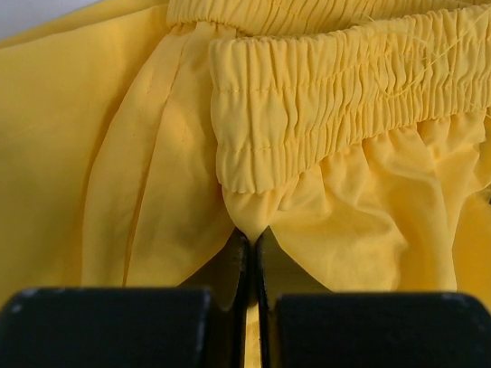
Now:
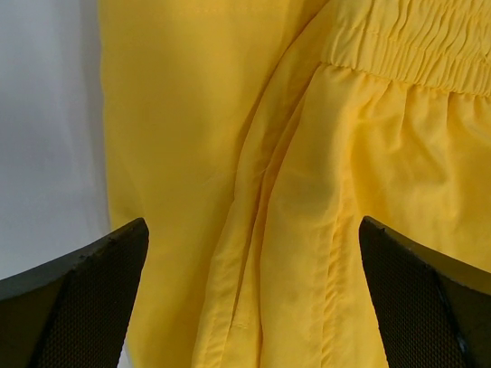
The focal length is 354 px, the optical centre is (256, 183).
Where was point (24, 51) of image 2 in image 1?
out of view
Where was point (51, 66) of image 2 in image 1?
out of view
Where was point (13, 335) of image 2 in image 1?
on the gripper
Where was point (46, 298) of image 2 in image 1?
on the gripper
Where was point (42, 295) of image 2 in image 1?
on the gripper
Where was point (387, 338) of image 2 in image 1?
on the gripper
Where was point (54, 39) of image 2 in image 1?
out of view
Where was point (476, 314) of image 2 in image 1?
on the gripper
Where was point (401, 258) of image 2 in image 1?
on the gripper
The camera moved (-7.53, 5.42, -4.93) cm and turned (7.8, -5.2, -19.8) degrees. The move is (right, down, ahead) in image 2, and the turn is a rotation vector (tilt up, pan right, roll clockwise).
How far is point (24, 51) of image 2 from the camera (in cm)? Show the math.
Match in image 1: out of view, so can't triangulate
Depth ~ 14.6 cm
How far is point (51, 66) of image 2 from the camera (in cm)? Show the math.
Match in image 1: out of view, so can't triangulate
Depth ~ 15.1 cm
